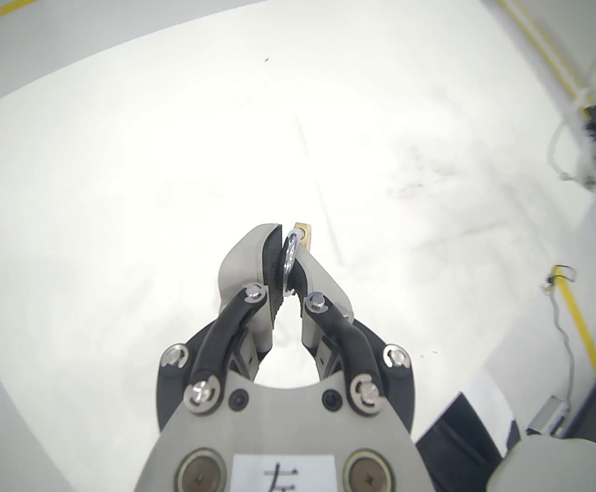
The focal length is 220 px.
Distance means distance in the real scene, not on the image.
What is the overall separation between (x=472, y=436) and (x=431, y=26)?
3.337 ft

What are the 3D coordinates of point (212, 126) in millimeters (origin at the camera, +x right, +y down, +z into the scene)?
(-87, -134, 248)

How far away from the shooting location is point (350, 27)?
0.312 metres

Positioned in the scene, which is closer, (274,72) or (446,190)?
(274,72)

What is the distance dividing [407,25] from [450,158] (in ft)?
0.794

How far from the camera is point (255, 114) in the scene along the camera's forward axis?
0.856 feet

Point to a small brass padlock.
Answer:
(303, 234)

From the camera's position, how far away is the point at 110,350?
20.3 centimetres

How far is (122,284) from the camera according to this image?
21.2cm

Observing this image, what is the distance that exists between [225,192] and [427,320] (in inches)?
11.52

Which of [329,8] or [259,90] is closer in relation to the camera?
[259,90]

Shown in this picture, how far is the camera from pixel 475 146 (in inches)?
13.05

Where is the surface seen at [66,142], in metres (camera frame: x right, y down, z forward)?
(-0.231, -0.107, 0.213)

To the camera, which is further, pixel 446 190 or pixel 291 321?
pixel 446 190

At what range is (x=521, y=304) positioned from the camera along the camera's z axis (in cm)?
32.0

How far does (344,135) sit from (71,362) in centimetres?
38.3

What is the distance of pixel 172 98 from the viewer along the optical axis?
0.242m

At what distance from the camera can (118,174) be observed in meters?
0.221
